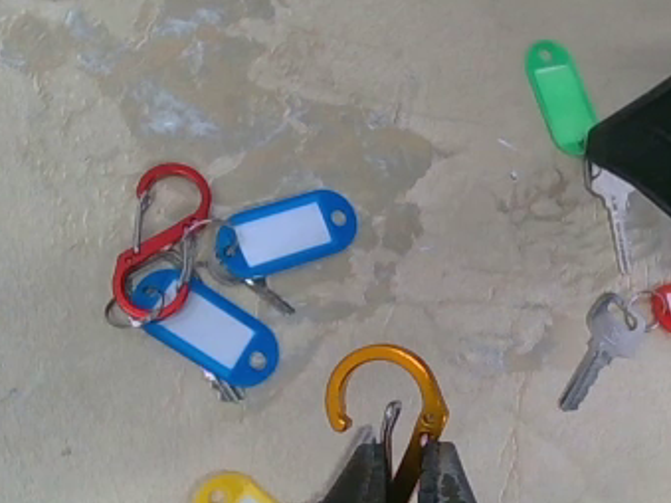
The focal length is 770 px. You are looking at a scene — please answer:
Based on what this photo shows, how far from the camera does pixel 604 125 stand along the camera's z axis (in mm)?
280

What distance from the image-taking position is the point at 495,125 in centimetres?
29.8

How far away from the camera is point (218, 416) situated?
0.246m

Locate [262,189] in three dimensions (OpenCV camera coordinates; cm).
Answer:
(-2.4, -2.0, 26.6)

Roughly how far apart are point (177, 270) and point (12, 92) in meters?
0.071

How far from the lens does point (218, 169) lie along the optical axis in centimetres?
26.4

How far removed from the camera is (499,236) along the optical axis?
11.32 inches

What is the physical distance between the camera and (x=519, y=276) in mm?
286

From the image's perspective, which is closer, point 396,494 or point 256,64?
point 396,494

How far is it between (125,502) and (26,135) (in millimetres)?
114

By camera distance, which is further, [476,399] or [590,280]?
[590,280]

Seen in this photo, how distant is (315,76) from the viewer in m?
0.281

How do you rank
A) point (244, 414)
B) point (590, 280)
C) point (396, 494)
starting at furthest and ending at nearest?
point (590, 280) > point (244, 414) > point (396, 494)

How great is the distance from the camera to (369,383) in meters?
0.262

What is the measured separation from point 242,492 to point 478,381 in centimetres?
9.1

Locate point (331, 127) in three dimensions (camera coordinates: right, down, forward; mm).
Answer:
(-1, -43, 278)

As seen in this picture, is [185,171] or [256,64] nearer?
[185,171]

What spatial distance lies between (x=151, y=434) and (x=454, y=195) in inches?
5.27

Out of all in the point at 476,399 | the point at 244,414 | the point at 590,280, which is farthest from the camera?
the point at 590,280

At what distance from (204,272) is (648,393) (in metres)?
0.176

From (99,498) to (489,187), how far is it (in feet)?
0.560

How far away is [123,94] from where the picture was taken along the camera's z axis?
10.27 inches

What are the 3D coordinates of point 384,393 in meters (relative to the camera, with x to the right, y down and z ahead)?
(0.017, 0.049, 0.263)
